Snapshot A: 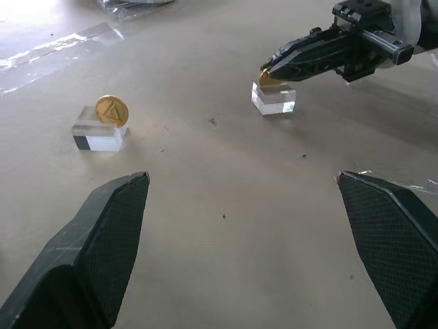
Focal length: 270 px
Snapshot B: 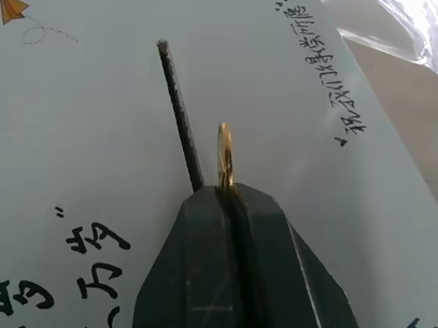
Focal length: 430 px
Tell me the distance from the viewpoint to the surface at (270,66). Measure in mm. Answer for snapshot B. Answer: I'd say 133mm.
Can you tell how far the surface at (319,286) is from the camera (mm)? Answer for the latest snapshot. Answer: About 67mm from the camera.
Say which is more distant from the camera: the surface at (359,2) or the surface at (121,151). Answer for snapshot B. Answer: The surface at (359,2), it's more distant.
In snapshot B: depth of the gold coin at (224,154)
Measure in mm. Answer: It's about 108mm away.
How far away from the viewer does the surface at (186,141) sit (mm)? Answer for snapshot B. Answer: The depth is 112mm.
